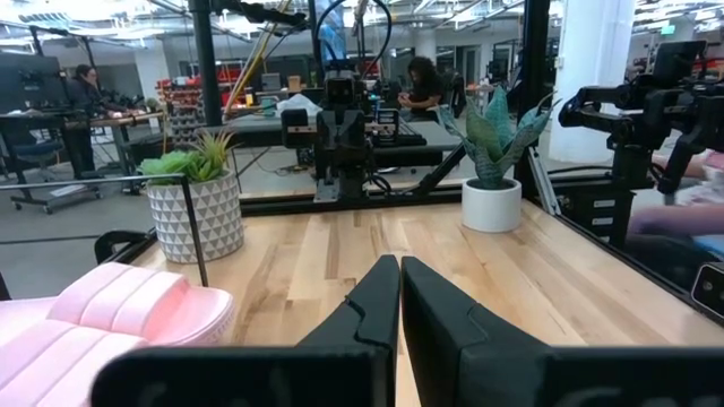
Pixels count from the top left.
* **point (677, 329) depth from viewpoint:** 0.32 m.
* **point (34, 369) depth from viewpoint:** 0.20 m.
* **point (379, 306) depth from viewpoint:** 0.07 m.
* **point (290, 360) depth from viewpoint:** 0.04 m.
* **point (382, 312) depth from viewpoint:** 0.07 m.
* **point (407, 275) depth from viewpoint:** 0.09 m.
